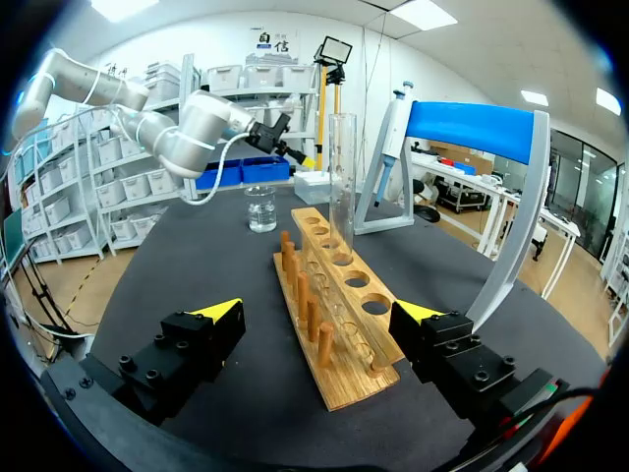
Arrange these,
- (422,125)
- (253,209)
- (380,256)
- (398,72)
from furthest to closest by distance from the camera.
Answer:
(398,72), (253,209), (380,256), (422,125)

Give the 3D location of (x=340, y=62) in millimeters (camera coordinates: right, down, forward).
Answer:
(189, -1455, 1368)

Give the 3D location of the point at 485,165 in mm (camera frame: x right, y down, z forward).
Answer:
(2653, -1020, 2405)

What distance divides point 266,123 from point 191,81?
821mm

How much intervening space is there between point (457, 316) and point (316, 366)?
0.451 ft

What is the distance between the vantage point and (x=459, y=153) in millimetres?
2449

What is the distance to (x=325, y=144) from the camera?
2.298 meters

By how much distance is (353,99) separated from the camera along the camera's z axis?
220.2cm

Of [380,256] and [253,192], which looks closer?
[380,256]

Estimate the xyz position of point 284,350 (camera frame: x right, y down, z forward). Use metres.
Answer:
(-0.035, 0.124, 0.184)

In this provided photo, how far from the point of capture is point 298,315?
20.8 cm

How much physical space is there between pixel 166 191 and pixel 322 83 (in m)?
1.677

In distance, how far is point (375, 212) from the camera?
0.523 m

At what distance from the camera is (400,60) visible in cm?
211.6

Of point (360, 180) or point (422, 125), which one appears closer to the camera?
point (422, 125)

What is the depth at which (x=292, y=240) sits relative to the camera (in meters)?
0.391

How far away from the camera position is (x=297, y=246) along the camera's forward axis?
1.233 feet

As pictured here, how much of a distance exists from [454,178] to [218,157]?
7.843ft

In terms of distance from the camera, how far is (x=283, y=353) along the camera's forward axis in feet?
0.594

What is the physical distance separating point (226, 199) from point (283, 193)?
7.42 inches

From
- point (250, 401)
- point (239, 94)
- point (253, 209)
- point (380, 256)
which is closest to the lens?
point (250, 401)

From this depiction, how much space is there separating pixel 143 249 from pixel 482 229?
10.720 ft

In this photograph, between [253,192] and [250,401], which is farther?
[253,192]
